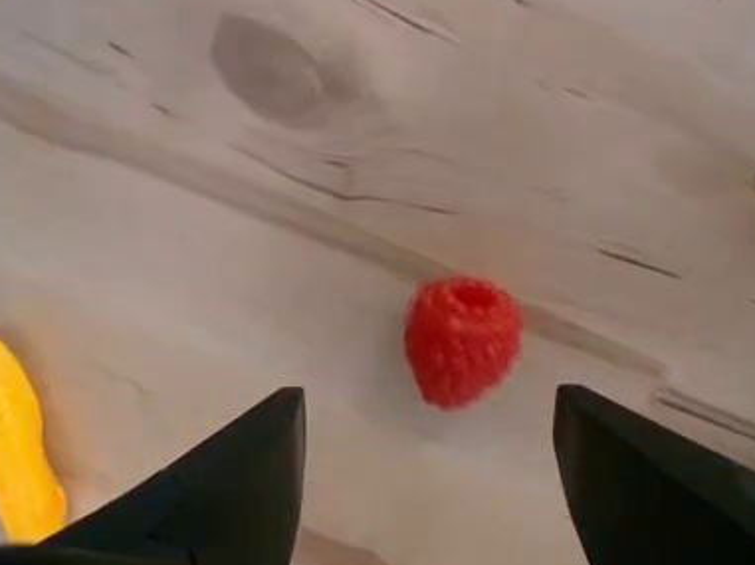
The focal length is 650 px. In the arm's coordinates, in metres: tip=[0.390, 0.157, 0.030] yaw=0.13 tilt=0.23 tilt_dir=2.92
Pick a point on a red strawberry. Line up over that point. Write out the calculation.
Red strawberry: at (464, 330)
Spot straight below the gripper: (451, 370)
Gap right in the image: about 0.002 m
Gap up in the image: about 0.009 m
Image right, in the arm's axes = (cos(yaw), sin(yaw)) = (cos(0.13), sin(0.13)) = (0.992, 0.130)
Image up, in the arm's axes = (-sin(yaw), cos(yaw)) = (-0.130, 0.992)
Move = gap right * image right + gap up * image up = 0.002 * (0.992, 0.130) + 0.009 * (-0.130, 0.992) = (0.001, 0.009) m
Target = tip + move = (0.390, 0.157) + (0.001, 0.009) = (0.391, 0.166) m
Length of the move = sqrt(0.001^2 + 0.009^2) = 0.009 m
Lined up before the move (within 0.02 m)? 0.009 < 0.02, so yes
